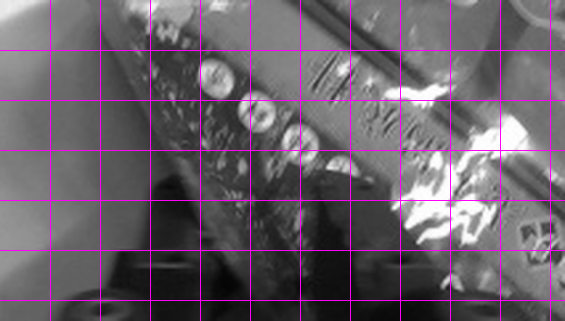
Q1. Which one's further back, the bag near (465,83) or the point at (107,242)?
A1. bag near (465,83)

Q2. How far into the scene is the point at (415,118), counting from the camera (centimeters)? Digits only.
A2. 13.9

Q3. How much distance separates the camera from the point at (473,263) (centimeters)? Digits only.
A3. 13.1

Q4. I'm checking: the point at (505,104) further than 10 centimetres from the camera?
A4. Yes.

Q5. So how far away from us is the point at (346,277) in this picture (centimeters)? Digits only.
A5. 8.5

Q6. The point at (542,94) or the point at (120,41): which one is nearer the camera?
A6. point at (120,41)

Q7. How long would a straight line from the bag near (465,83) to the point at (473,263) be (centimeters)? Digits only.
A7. 5.0

